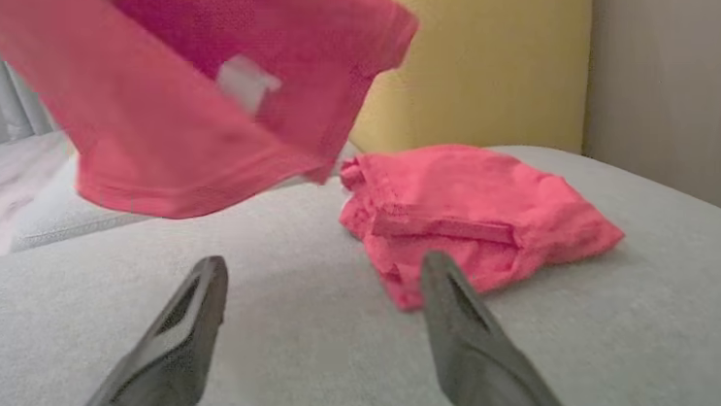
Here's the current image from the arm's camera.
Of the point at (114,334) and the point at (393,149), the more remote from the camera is the point at (393,149).
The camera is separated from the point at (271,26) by 24.6 cm.
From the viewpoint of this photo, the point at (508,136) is 72.4 cm away.
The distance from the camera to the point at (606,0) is 68.7 cm.
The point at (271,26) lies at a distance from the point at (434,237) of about 16.3 cm.
